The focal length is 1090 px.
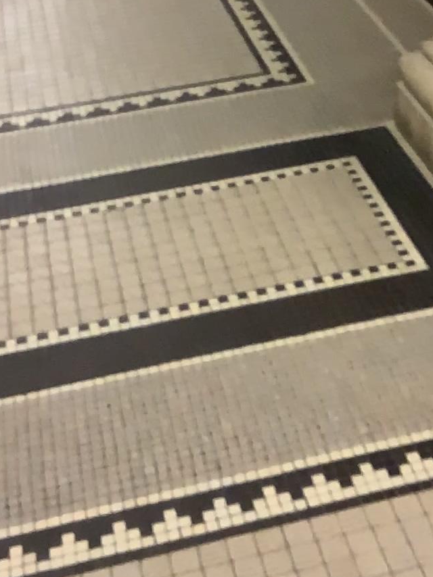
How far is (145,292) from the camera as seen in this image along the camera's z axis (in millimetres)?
2215

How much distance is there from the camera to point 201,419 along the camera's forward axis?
1917 millimetres

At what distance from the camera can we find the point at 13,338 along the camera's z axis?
2.13 metres

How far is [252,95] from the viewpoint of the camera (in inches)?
113

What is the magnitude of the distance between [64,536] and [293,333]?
582 mm

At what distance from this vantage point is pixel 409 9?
326cm

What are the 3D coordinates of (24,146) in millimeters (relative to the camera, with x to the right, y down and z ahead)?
(-487, -360, 2757)

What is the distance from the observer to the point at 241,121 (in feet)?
9.08

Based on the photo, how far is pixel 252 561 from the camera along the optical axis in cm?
166

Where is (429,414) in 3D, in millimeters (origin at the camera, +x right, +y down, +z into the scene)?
(364, 214, 1875)

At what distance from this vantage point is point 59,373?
2042mm

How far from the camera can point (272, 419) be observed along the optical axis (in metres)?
1.90

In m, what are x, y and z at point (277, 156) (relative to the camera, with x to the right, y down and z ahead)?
(0.15, -0.32, 2.60)
